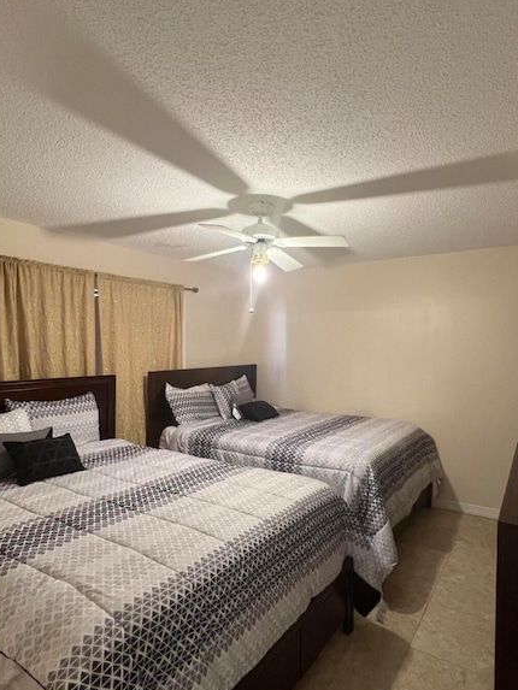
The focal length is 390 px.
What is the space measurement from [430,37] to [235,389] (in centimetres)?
356

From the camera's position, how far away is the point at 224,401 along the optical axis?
4085 mm

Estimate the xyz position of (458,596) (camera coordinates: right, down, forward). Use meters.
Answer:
(1.23, 1.56, 2.29)

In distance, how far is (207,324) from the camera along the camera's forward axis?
4534 millimetres

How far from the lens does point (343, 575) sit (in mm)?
2017

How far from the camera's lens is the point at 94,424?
3.09m

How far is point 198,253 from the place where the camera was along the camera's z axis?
153 inches

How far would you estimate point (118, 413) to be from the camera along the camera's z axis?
11.7ft

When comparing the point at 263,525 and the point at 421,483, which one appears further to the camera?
the point at 421,483

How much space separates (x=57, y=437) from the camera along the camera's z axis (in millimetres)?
2534

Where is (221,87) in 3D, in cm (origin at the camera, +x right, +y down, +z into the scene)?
(-13, -90, 141)

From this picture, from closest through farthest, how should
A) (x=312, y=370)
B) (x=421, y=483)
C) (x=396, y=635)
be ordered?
(x=396, y=635)
(x=421, y=483)
(x=312, y=370)

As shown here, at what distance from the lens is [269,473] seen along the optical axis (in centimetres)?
224

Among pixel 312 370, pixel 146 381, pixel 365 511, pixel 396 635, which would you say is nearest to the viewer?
pixel 396 635

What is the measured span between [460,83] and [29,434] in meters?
2.81

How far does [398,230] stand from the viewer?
9.87 ft

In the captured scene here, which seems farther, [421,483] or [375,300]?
[375,300]

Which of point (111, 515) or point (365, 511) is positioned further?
point (365, 511)

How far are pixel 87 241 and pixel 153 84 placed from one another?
7.65ft

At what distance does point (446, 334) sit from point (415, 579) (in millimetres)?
2183

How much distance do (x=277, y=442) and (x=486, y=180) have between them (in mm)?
2212

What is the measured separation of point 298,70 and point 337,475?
7.25 feet

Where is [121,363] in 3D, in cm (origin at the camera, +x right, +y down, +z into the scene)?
(-126, 18, 363)
